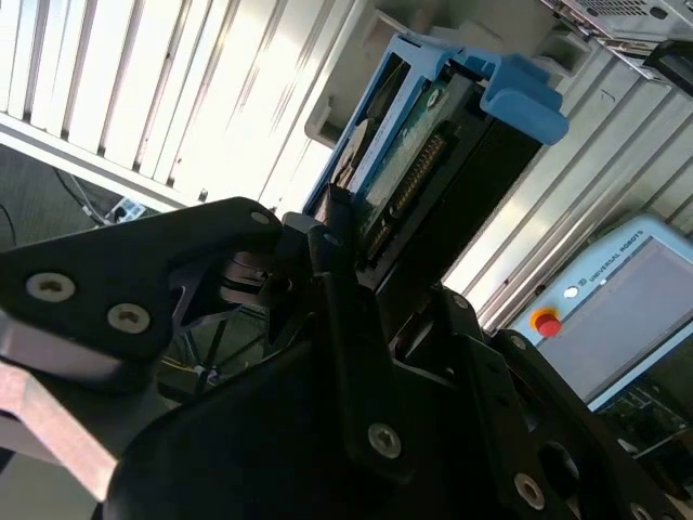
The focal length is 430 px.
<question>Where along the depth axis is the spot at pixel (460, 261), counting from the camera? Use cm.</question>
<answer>55.8</answer>
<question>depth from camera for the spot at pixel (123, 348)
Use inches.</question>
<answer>2.5</answer>
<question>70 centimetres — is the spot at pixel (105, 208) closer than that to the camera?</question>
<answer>No</answer>
